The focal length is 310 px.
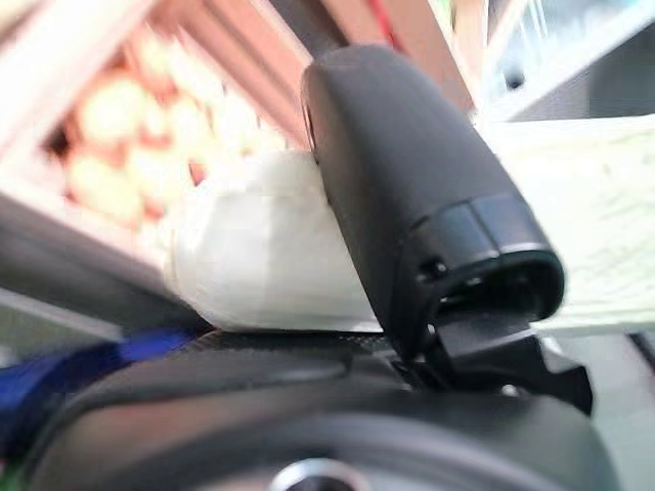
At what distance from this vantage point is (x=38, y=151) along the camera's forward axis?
23.7 centimetres

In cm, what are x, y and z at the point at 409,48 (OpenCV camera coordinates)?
(12.1, -27.3, 44.4)

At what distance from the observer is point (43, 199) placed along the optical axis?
233 mm

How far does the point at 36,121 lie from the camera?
23.4 cm

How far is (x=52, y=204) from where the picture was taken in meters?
0.238

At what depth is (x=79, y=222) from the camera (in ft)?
0.828

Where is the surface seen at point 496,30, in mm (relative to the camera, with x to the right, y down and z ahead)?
(340, -417, 615)

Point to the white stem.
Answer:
(261, 249)

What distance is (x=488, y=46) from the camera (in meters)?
0.604

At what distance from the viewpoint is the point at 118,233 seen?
0.278m

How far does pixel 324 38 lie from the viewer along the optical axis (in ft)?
1.499
